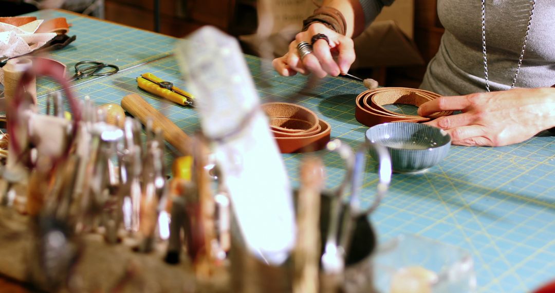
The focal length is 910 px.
What length does the small bowl near 410,144 have (m)? Leave out the unit. -> 0.11
How far away from the viewer does the brown leather roll near 390,96 sit (m)? Leave out the unit. -> 1.42
How far does the brown leather roll near 390,96 sit from the yellow utility knife near 164,89 (m)? Leave out the unit. -> 0.35
How far away does the yellow utility knife sit from the point where this was shot (m)? Leave out the unit. -> 1.42
What's the physical length of the brown leather roll near 390,96 (m)? Leave out the unit. -> 0.14
